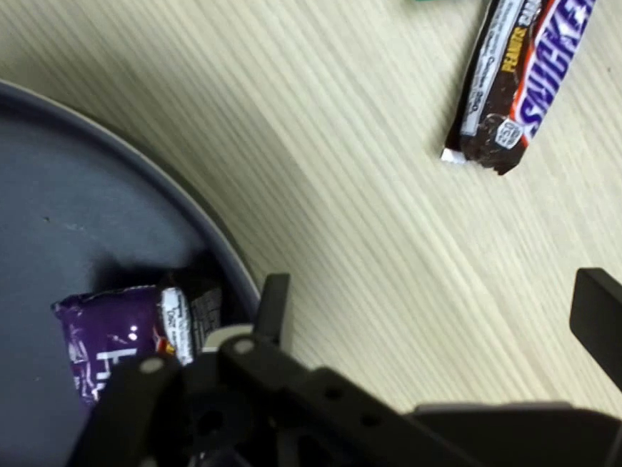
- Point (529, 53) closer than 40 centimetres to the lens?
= Yes.
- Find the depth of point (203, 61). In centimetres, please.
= 24
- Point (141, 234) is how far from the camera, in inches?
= 10
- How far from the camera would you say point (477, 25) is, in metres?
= 0.23
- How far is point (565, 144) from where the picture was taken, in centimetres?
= 25
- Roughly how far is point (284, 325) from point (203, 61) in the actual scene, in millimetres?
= 151
